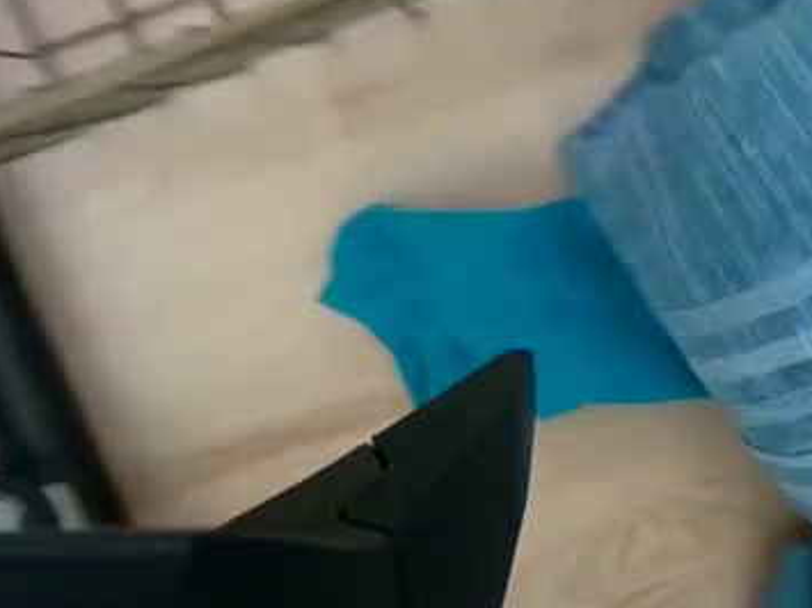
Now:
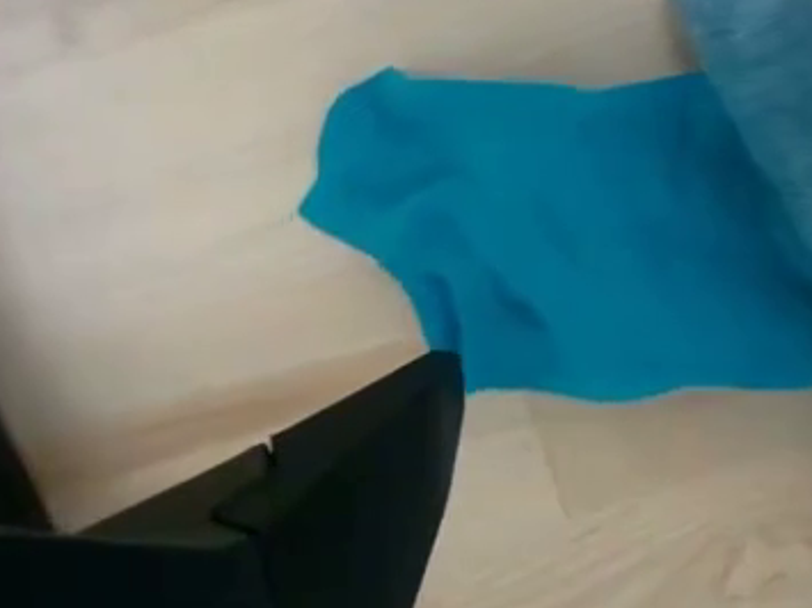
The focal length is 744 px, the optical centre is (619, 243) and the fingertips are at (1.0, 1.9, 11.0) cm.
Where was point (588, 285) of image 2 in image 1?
[512, 337]
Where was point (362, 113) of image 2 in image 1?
[362, 232]
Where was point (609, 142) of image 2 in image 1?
[524, 246]
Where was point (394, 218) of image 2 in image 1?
[385, 300]
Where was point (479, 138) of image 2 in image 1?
[440, 246]
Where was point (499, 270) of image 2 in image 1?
[455, 334]
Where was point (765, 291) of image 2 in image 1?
[629, 337]
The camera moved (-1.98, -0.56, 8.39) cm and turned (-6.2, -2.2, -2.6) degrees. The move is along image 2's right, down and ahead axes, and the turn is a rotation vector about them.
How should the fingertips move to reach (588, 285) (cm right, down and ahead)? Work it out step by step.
Same point in image 1: (512, 337)
Lens distortion: small
Without the rotation = (512, 337) rotated by (6.2, 2.2, 2.6) degrees = (539, 252)
Parallax in x = 539 - 588 = -49 px
Pixels from centre = 539 - 619 = -80 px
Depth = (focal length * move right - pixels from centre * move ahead) / parallax = (744 * (-1.98) - (-80) * 8.39) / (-49) = (-1473.12 - (-671.2)) / (-49) = -801.92 / (-49) = 16.4 cm
Right of the camera = (x - centre x) * depth / focal length = (588 - 619) * 16.4 / 744 = -0.7 cm
Down from the camera = (y - centre y) * depth / focal length = (285 - 243) * 16.4 / 744 = 0.9 cm
From the fingertips = (right, down, depth) - fingertips = (-0.7, 0.9, 16.4) - (1.0, 1.9, 11.0) = (-1.7, -1.0, 5.4) cm
Is that point where the fingertips would close? no
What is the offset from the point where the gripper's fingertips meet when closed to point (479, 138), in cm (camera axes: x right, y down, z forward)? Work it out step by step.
Same point in image 1: (440, 246)
Lens distortion: small
Without the rotation = (440, 246) rotated by (6.2, 2.2, 2.6) degrees = (471, 158)
Parallax in y = 158 - 138 = 20 px
Pixels from centre = 158 - 243 = -85 px
Depth = (focal length * move down - pixels from centre * move ahead) / parallax = (744 * (-0.56) - (-85) * 8.39) / 20 = (-416.64 - (-713.15)) / 20 = 296.51 / 20 = 14.8 cm
Right of the camera = (x - centre x) * depth / focal length = (479 - 619) * 14.8 / 744 = -2.8 cm
Down from the camera = (y - centre y) * depth / focal length = (138 - 243) * 14.8 / 744 = -2.1 cm
From the fingertips = (right, down, depth) - fingertips = (-2.8, -2.1, 14.8) - (1.0, 1.9, 11.0) = (-3.8, -4.0, 3.8) cm
Is that point where the fingertips would close? no
